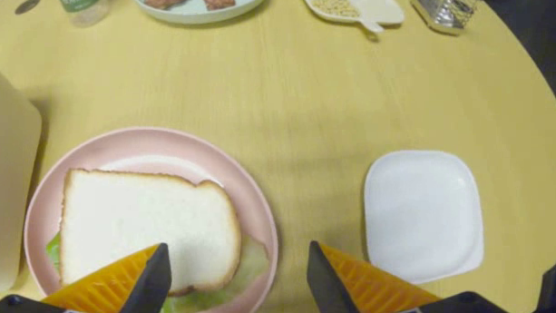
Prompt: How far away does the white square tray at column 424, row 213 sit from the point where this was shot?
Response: Estimated at 24.6 centimetres.

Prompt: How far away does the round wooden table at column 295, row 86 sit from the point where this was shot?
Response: Estimated at 30.8 centimetres.

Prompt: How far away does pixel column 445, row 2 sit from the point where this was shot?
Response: Estimated at 36.2 centimetres.

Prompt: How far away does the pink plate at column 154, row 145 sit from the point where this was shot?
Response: Estimated at 23.5 centimetres.

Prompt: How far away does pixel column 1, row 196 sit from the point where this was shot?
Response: Estimated at 16.3 centimetres.

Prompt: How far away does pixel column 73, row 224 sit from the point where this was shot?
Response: Estimated at 18.9 centimetres.

